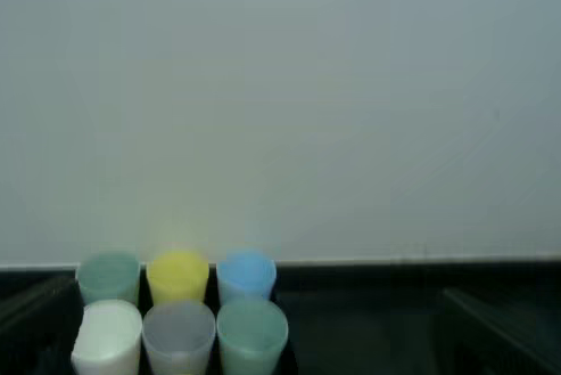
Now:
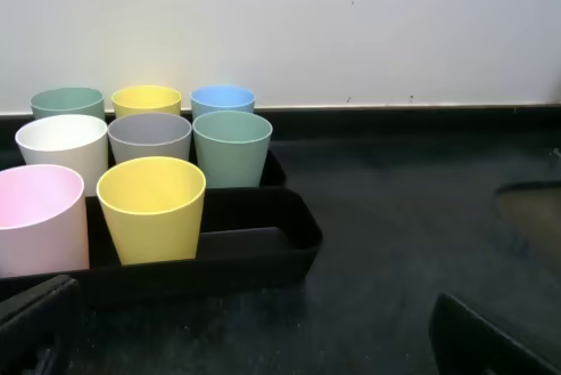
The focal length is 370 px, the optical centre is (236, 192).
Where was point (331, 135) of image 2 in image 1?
[347, 287]
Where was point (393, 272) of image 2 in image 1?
out of view
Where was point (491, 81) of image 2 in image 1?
[506, 238]
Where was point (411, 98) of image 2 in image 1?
[426, 254]
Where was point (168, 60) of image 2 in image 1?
[199, 231]
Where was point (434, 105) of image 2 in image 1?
[449, 259]
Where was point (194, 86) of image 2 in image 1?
[221, 248]
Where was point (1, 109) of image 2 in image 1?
[48, 268]
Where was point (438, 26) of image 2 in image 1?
[454, 197]
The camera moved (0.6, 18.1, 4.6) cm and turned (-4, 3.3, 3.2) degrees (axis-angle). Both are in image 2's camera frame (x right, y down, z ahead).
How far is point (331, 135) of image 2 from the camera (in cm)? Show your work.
Match in image 1: (347, 287)
Lens distortion: small
With the camera's turn undone = (347, 287) rotated by (4, -3.3, -3.2) degrees = (327, 253)
Parallax in y = 253 - 135 = 118 px
Pixels from centre = 253 - 192 = 61 px
Depth = (focal length * move down - pixels from centre * move ahead) / parallax = (370 * 18.1 - 61 * 4.6) / 118 = (6697 - 280.6) / 118 = 6416.4 / 118 = 54.4 cm
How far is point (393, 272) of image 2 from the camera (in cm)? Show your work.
Match in image 1: out of view, so can't triangulate
Depth by eye ~ 31.8 cm
